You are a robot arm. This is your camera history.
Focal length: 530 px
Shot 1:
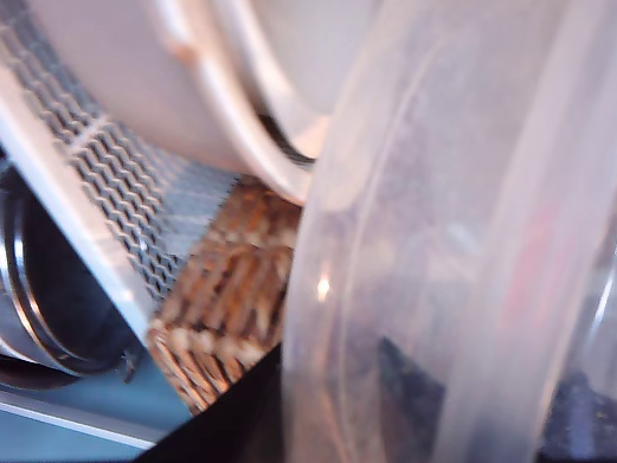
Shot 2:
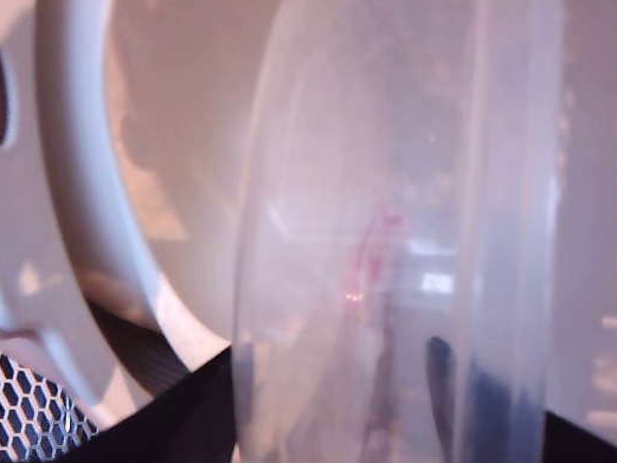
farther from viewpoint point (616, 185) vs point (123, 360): point (616, 185)
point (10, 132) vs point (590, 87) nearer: point (10, 132)
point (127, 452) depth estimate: 8.2 cm
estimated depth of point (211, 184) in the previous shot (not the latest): 37.1 cm
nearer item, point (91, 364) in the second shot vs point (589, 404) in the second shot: point (91, 364) in the second shot
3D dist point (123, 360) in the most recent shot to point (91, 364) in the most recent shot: 1.7 cm
